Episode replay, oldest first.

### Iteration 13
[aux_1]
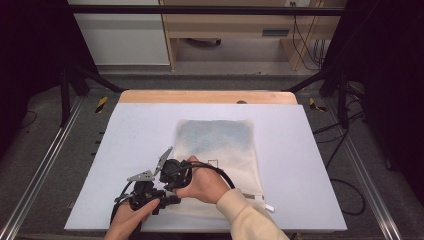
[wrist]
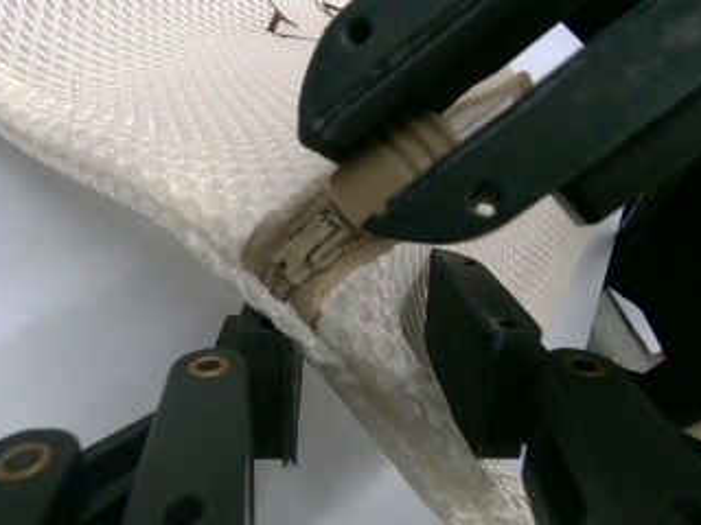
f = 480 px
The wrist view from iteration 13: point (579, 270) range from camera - 21.8 cm
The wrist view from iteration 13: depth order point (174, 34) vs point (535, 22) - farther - point (174, 34)

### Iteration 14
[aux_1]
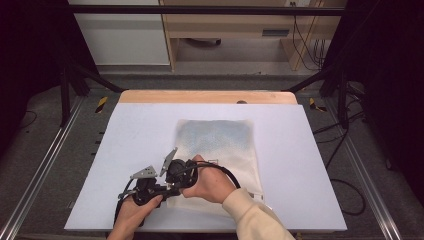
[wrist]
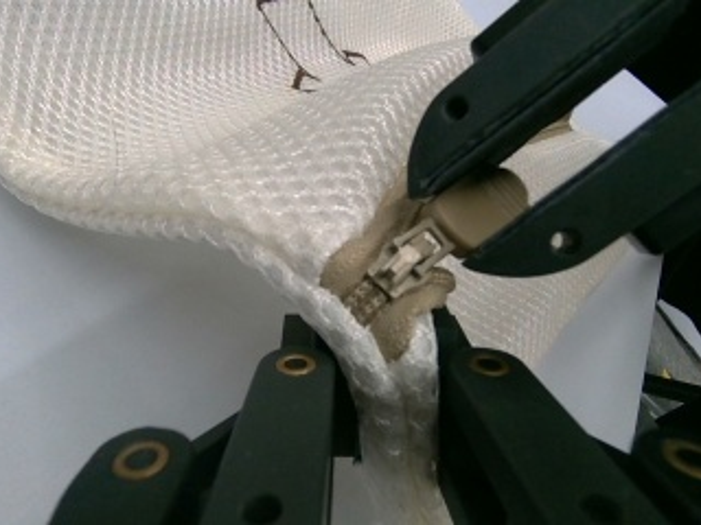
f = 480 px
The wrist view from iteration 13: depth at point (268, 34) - 17.3 cm

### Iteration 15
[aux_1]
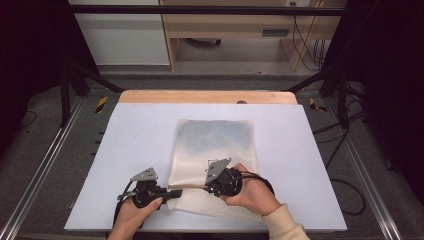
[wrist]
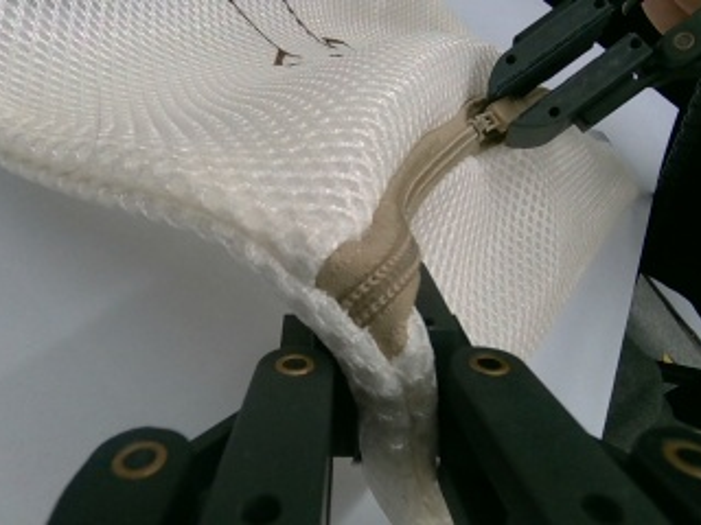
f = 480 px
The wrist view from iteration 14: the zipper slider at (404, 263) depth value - 6.9 cm
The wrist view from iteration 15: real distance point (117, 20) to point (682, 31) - 16.4 cm
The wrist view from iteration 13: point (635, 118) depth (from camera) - 4.2 cm
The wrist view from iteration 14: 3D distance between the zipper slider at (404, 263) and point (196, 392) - 6.3 cm
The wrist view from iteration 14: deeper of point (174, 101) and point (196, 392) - point (174, 101)
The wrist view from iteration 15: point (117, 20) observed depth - 14.6 cm
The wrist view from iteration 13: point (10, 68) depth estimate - 9.2 cm
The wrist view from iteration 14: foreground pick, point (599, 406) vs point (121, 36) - point (121, 36)
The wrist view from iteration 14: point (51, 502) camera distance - 8.2 cm
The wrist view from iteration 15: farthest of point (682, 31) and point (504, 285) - point (504, 285)
